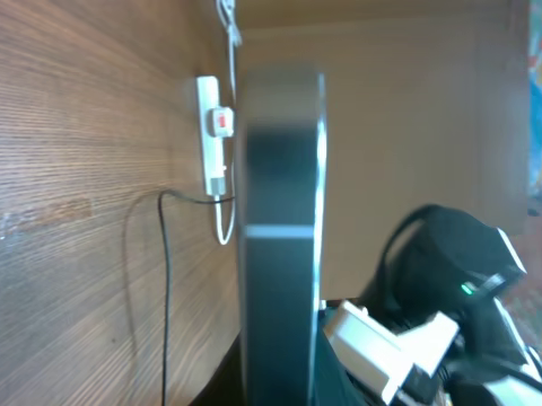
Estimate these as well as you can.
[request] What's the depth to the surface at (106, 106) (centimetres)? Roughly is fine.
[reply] ~33 cm
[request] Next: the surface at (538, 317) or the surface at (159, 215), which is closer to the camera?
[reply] the surface at (159, 215)
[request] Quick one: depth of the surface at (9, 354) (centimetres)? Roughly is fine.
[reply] ~21 cm
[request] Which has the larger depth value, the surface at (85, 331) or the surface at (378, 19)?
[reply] the surface at (378, 19)
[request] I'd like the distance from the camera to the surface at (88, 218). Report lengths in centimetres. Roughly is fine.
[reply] ~30 cm
